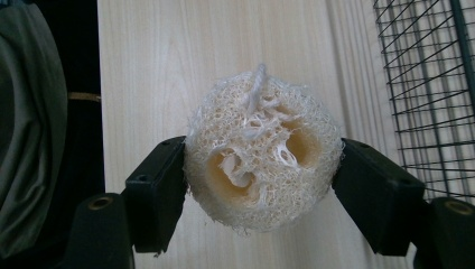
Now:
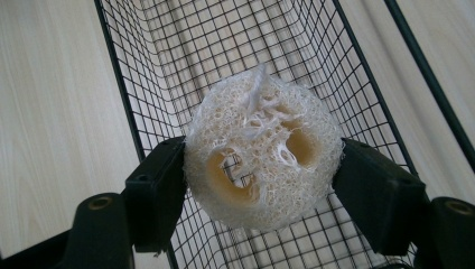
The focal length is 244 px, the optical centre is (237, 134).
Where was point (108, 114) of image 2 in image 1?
[295, 38]
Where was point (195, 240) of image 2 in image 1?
hidden
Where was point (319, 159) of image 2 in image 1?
moved
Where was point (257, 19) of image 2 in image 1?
out of view
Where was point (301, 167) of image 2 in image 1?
moved
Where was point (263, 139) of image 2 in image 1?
moved
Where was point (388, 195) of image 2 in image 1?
on the gripper
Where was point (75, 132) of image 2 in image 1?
[250, 49]
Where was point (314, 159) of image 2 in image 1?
moved
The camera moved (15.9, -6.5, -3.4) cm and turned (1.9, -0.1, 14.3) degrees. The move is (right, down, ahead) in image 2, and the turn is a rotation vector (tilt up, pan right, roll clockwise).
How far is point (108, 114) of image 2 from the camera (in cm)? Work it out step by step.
Same point in image 1: (295, 38)
Lens distortion: small
With the camera's turn undone = (295, 38) rotated by (-1.9, 0.1, -14.3) degrees = (270, 36)
Shift in x = 270 - 108 = 162 px
Pixels from centre = 270 - 237 = 33 px
Depth = (focal length * move right - pixels from centre * move ahead) / shift = (244 * 15.9 - 33 * (-3.4)) / 162 = (3879.6 - (-112.2)) / 162 = 3991.8 / 162 = 24.6 cm
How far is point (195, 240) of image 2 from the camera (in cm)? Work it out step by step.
Same point in image 1: hidden, so can't triangulate
Depth: about 21.9 cm
